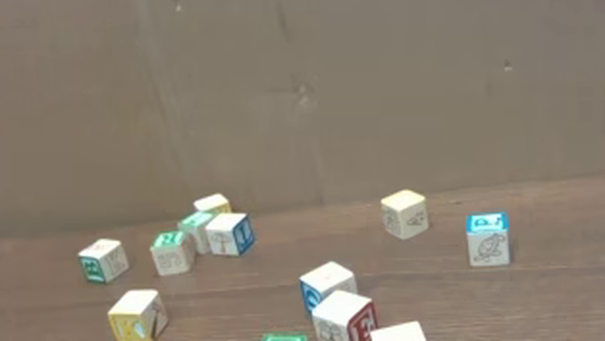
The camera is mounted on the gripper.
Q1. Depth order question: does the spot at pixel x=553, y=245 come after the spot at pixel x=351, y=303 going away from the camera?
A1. Yes.

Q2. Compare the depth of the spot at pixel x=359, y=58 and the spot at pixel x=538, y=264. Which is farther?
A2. The spot at pixel x=359, y=58.

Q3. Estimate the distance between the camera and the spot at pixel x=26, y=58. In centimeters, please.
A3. 68.2 cm.

